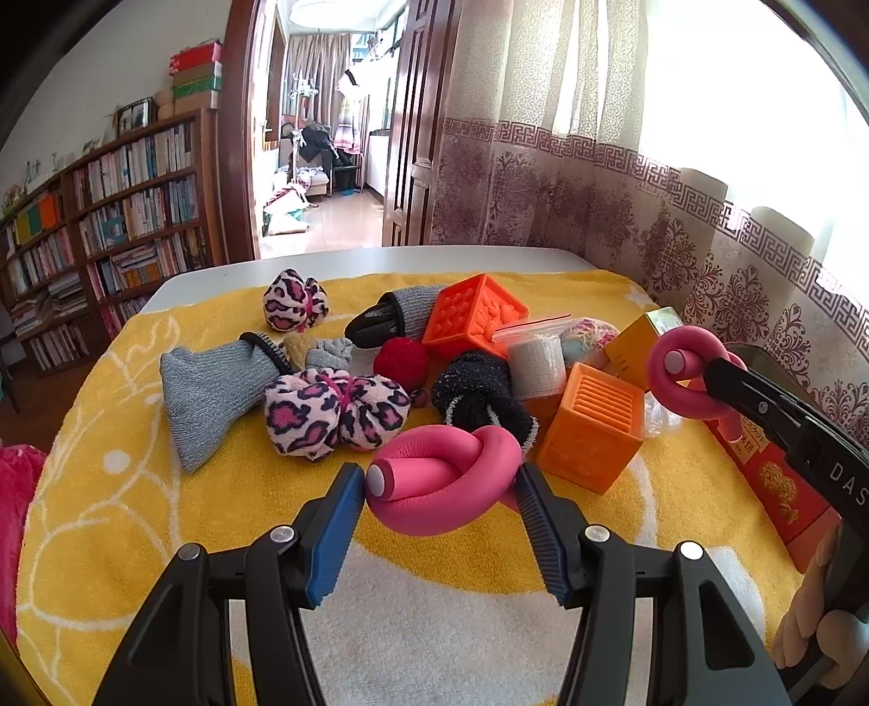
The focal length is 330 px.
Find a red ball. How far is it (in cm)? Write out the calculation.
Position in the image: (402, 356)
Endpoints: (380, 348), (427, 375)
Apparent span = sqrt((427 - 380)^2 + (375 - 348)^2) = 54 px
Real span ≈ 3.9 cm
Depth = focal length * real span / apparent span = 330 * 3.9 / 54 = 23.8 cm
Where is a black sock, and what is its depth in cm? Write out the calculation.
Position in the image: (478, 397)
Endpoints: (437, 375), (528, 412)
Apparent span = sqrt((528 - 437)^2 + (412 - 375)^2) = 98 px
Real span ≈ 5.9 cm
Depth = focal length * real span / apparent span = 330 * 5.9 / 98 = 19.9 cm
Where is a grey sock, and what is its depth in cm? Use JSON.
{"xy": [212, 380], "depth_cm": 17.7}
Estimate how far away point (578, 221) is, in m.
0.578
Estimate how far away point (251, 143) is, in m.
1.103
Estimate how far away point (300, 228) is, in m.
2.685
